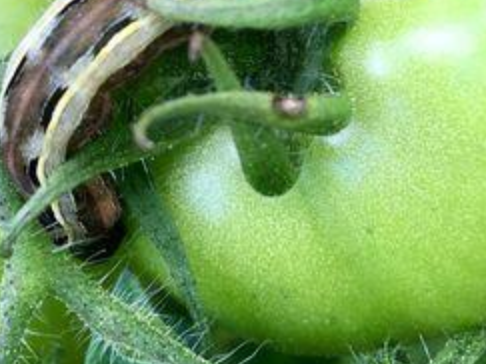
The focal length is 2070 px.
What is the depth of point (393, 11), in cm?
18.7
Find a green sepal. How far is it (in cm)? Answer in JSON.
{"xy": [267, 7], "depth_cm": 16.7}
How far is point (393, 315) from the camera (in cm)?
19.4
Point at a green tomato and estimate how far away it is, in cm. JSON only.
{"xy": [423, 65], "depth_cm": 18.5}
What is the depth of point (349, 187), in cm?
18.7
